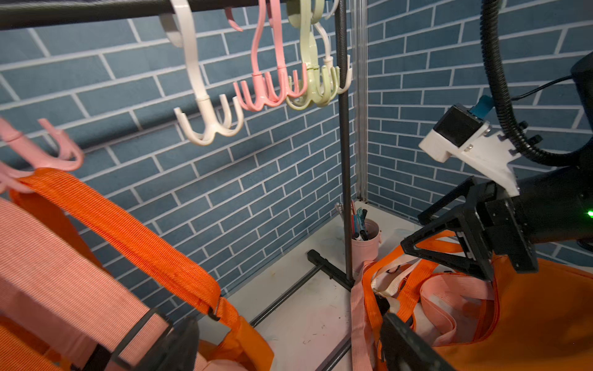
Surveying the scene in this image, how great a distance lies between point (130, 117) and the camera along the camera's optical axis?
1.270 ft

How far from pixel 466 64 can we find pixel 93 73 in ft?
2.429

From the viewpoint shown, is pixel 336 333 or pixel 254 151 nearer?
pixel 336 333

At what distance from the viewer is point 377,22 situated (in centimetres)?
57.7

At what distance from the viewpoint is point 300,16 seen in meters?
0.242

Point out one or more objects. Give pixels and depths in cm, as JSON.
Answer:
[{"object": "bag", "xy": [64, 273], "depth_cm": 17.3}]

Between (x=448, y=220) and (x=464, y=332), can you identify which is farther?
(x=464, y=332)

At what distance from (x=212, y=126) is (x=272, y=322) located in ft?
1.523

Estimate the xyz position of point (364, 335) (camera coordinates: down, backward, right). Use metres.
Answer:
(0.259, -0.420, 0.151)

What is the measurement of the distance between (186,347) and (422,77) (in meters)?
0.703

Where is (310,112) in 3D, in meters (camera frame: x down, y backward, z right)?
(-0.243, -0.627, 0.062)

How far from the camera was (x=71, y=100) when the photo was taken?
33.8 centimetres

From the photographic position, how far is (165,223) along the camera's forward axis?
47.8cm

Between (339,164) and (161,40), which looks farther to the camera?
(339,164)

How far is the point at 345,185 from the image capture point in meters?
0.415

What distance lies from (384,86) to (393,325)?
2.315 ft

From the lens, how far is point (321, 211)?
0.807 metres

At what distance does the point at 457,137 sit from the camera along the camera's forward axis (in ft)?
0.614
